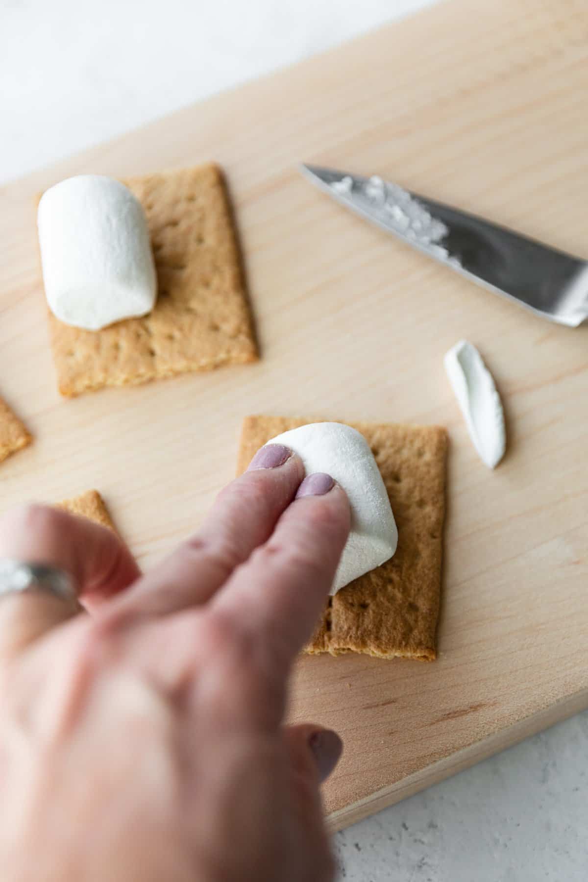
With the gripper opened to 100 mm, will the graham cracker at pixel [416, 559] fit between the fingers?
Yes.
Can you estimate how long the flattened marshmallow at pixel [358, 488] is, in millimeters?
Judging from the image, the flattened marshmallow at pixel [358, 488] is about 39 mm long.
